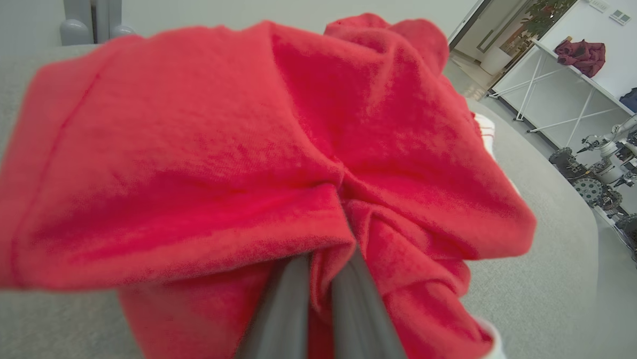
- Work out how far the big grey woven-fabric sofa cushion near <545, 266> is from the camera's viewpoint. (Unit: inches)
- 12.4 in
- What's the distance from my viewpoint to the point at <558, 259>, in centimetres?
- 34.2 cm
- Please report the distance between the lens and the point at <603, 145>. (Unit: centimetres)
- 227.6 cm
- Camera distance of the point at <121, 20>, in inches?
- 16.5 in
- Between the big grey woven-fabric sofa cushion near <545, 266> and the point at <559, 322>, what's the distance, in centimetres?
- 7.4 cm
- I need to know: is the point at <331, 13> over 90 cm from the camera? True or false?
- false
